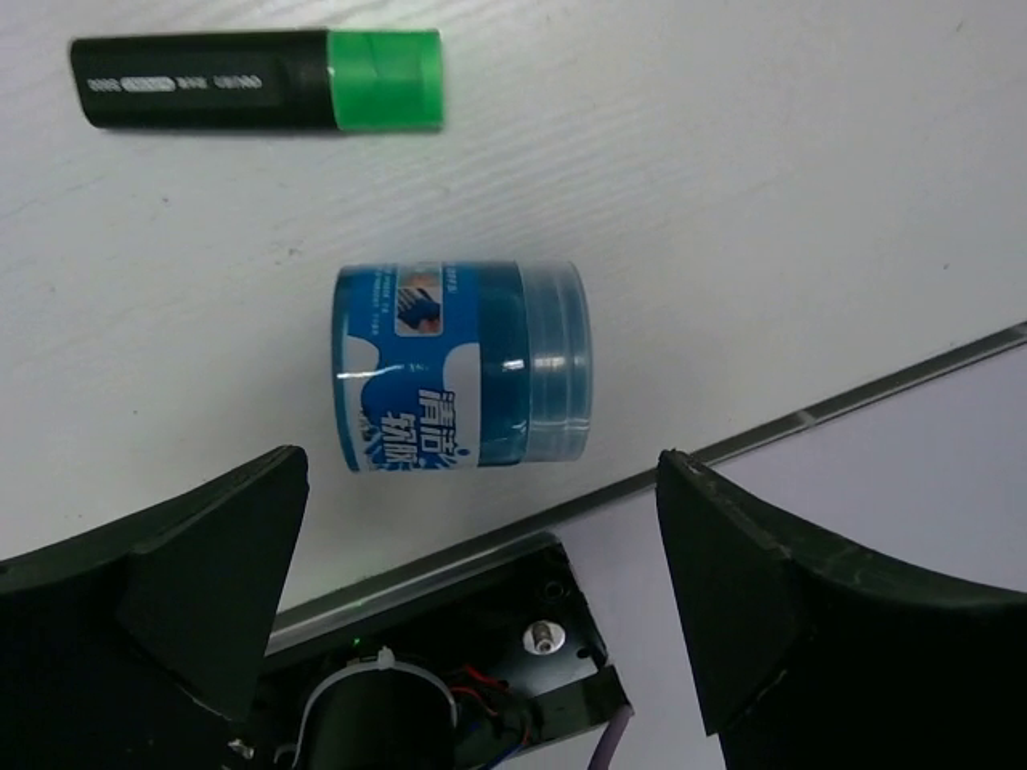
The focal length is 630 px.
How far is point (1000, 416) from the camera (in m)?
0.266
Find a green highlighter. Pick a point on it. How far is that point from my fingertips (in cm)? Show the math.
Where the fingertips would meet: pixel (478, 462), depth ≈ 14.9 cm
Green highlighter: pixel (358, 81), depth ≈ 17.9 cm
Ahead = object depth - fingertip depth = 17.9 - 14.9 = 3.0 cm
Right of the fingertips ≈ -3.6 cm
Down from the fingertips ≈ -10.6 cm
Distance = √(ahead² + right² + down²) = √(3.0² + (-3.6)² + (-10.6)²) = 11.6 cm
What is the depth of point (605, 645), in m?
0.292
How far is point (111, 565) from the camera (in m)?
0.079
